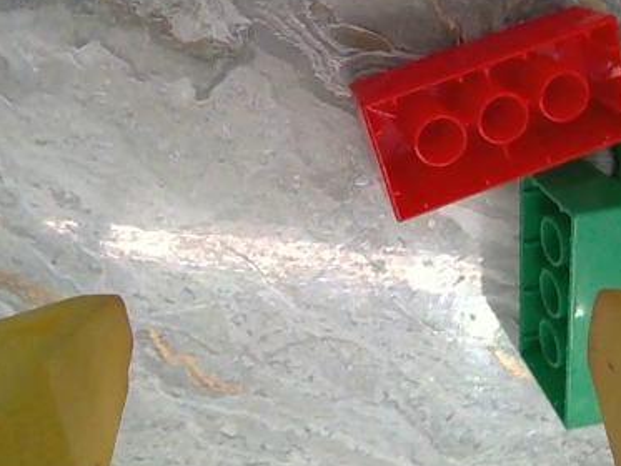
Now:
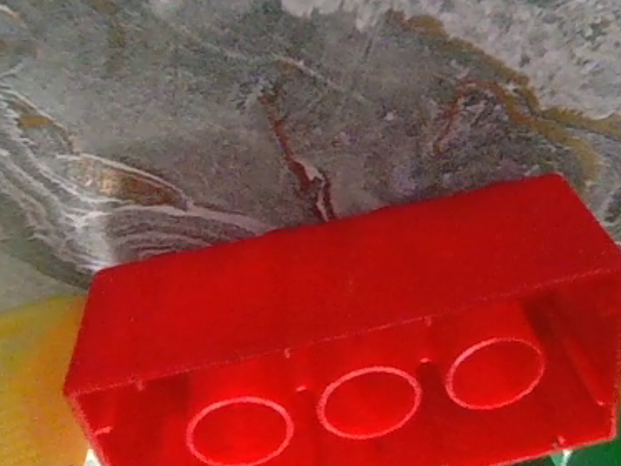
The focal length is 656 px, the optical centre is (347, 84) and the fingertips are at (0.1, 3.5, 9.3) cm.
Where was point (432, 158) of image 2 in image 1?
[512, 11]
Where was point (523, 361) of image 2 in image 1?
[581, 93]
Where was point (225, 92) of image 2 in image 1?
out of view
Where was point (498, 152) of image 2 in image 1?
[547, 4]
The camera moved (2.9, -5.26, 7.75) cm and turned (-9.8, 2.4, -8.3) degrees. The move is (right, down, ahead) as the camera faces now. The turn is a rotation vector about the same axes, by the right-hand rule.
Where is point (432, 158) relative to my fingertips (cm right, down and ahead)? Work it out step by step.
Match in image 1: (512, 11)
Lens distortion: small
With the camera's turn undone = (512, 11) rotated by (9.8, -2.4, 8.3) degrees = (505, -81)
Shift in y = -81 − 158 = -239 px
Pixels from centre = -81 − 84 = -165 px
Depth = (focal length × move down − pixels from centre × move ahead) / shift = (656 × (-5.26) − (-165) × 7.75) / (-239) = (-3450.56 − (-1278.75)) / (-239) = -2171.81 / (-239) = 9.1 cm
Right of the camera = (x − centre x) × depth / focal length = (432 − 347) × 9.1 / 656 = 1.2 cm
Down from the camera = (y − centre y) × depth / focal length = (158 − 84) × 9.1 / 656 = 1.0 cm
From the fingertips = (right, down, depth) − fingertips = (1.2, 1.0, 9.1) − (0.1, 3.5, 9.3) = (1.1, -2.5, -0.2) cm
Between the fingers? no
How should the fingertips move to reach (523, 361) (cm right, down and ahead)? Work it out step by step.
Match in image 1: (581, 93)
Lens distortion: small
With the camera's turn undone = (581, 93) rotated by (9.8, -2.4, 8.3) degrees = (557, 13)
Shift in y = 13 − 361 = -348 px
Pixels from centre = 13 − 84 = -71 px
Depth = (focal length × move down − pixels from centre × move ahead) / shift = (656 × (-5.26) − (-71) × 7.75) / (-348) = (-3450.56 − (-550.25)) / (-348) = -2900.31 / (-348) = 8.3 cm
Right of the camera = (x − centre x) × depth / focal length = (523 − 347) × 8.3 / 656 = 2.2 cm
Down from the camera = (y − centre y) × depth / focal length = (361 − 84) × 8.3 / 656 = 3.5 cm
From the fingertips = (right, down, depth) − fingertips = (2.2, 3.5, 8.3) − (0.1, 3.5, 9.3) = (2.1, 0.0, -1.0) cm
Between the fingers? maybe
